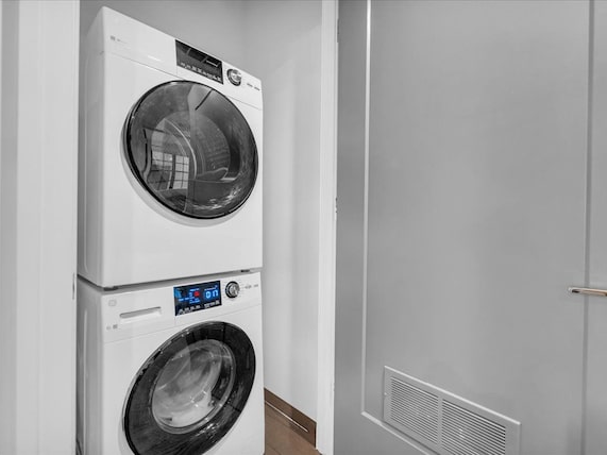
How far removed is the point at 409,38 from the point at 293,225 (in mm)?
1003

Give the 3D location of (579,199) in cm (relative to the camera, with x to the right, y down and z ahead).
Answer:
(71, -7, 78)

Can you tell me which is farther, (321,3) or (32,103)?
(321,3)

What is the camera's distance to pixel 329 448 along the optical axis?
1415 millimetres

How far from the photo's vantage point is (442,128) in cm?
104

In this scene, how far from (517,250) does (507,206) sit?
0.43 feet

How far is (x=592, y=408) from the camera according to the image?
763 mm

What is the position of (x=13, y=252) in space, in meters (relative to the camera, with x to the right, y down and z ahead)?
(-0.82, 0.07, 0.89)

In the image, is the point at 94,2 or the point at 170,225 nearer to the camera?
the point at 170,225

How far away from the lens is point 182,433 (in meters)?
1.14

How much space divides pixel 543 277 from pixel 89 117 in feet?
4.95

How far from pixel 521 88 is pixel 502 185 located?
0.28 metres

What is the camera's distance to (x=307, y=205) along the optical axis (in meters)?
1.61

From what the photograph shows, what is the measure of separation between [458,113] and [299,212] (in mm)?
904

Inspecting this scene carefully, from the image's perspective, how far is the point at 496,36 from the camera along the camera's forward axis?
913 mm

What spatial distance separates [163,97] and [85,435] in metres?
1.18

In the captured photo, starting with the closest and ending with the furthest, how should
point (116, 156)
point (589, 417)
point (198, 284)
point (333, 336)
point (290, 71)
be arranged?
point (589, 417)
point (116, 156)
point (198, 284)
point (333, 336)
point (290, 71)

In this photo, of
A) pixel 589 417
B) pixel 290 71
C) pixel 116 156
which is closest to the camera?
pixel 589 417

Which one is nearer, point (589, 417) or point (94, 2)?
point (589, 417)

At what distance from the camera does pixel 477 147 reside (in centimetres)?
96

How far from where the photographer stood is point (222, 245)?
1.25 m

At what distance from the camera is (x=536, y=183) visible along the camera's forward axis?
2.78ft

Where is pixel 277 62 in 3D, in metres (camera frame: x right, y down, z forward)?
(-0.15, -0.96, 1.79)
